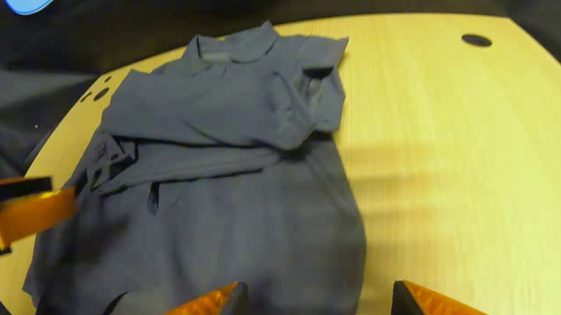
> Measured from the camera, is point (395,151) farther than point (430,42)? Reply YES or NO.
NO
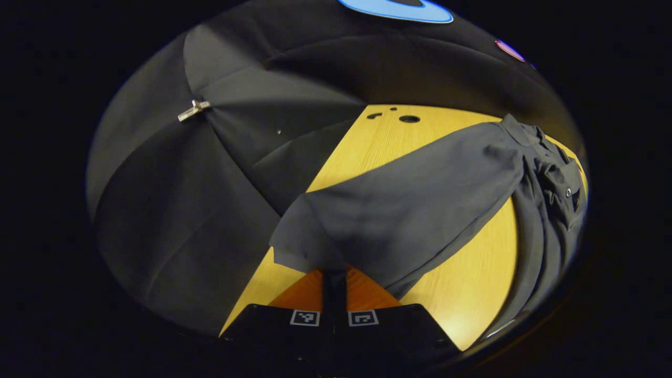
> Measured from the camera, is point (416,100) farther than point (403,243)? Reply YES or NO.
YES
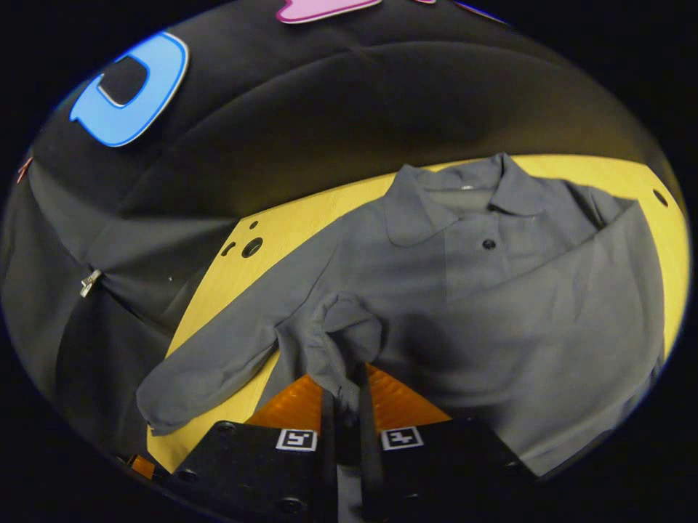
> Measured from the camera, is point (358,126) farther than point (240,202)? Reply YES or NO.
NO
